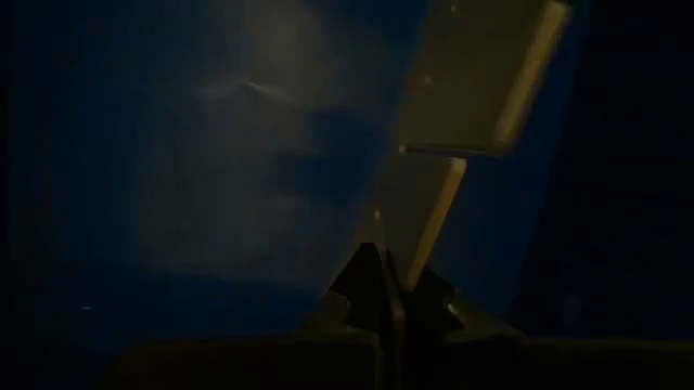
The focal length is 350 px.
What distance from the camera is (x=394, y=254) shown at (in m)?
0.089

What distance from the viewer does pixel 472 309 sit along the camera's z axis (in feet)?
0.212

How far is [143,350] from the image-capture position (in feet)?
0.110

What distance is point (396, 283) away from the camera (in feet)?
0.261

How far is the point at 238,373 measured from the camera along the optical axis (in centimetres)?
3.4

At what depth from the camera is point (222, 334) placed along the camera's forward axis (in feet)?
0.794

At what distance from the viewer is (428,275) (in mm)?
78

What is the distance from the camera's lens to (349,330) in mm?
57

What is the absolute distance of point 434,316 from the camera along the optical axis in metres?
0.062
